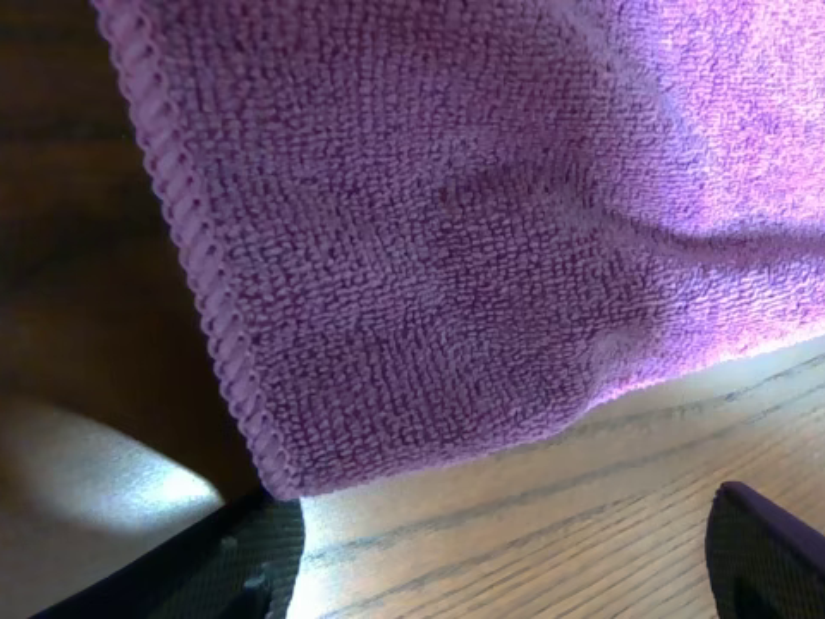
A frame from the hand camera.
the purple terry cloth located at <525, 203> camera range	94 millimetres
offset from gripper axis to the purple terry cloth located at <525, 203>	right: 5 millimetres / up: 47 millimetres
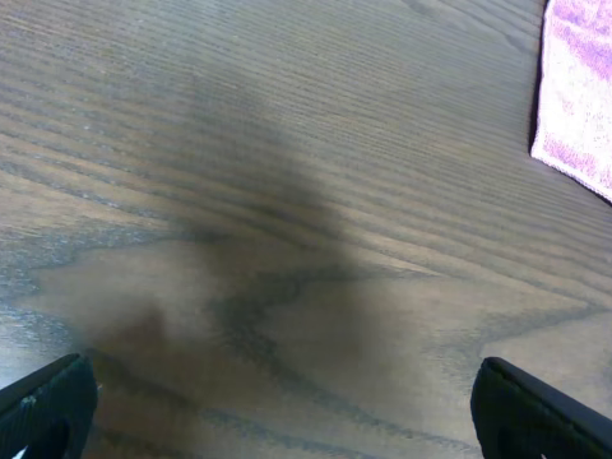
the purple terry cloth located at <610, 139> camera range	287 millimetres
offset from gripper axis to the purple terry cloth located at <610, 139>	right: 232 millimetres / up: 3 millimetres
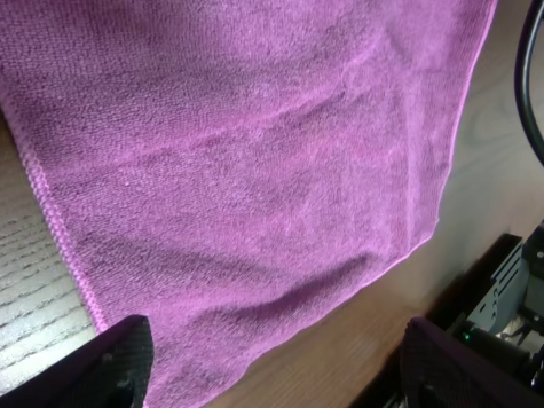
the purple terry cloth located at <233, 123> camera range	188 millimetres
offset from gripper axis to the purple terry cloth located at <233, 123>	left: 20 millimetres / up: 25 millimetres
